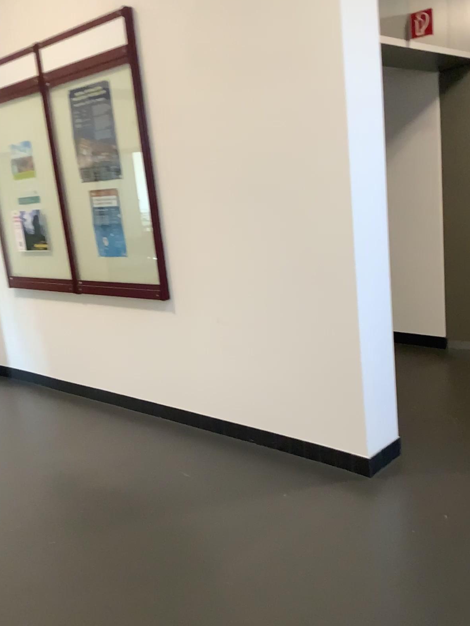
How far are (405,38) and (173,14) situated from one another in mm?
1316

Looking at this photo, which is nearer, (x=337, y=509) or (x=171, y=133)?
(x=337, y=509)

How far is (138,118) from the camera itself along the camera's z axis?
3535 mm

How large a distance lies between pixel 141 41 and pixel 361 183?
1516mm

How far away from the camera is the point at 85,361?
4.52 metres

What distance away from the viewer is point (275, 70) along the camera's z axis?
2882 millimetres

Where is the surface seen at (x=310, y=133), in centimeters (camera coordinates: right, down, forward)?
(34, -80, 281)

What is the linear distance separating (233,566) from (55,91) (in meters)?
3.06

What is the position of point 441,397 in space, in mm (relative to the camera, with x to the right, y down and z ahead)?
(1290, 527, 3906)

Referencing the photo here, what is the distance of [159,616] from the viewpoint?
217 cm

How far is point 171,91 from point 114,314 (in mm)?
1503

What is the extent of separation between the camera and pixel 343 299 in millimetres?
2879

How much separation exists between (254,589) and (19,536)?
3.75 ft

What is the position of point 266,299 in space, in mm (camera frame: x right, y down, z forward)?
(159, -69, 3221)

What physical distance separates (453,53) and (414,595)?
3299mm

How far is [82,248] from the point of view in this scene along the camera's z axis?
13.9 ft

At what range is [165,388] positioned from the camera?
3.97 metres

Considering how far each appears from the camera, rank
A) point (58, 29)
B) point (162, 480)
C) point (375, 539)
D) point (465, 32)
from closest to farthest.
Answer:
point (375, 539) → point (162, 480) → point (58, 29) → point (465, 32)

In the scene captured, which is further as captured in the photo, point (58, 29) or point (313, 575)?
point (58, 29)

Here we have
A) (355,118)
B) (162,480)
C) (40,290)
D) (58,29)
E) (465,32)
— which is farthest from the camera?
(40,290)

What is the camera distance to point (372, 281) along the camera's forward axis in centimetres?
295

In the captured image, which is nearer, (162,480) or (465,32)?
(162,480)

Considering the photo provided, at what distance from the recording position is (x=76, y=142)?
4.00 m
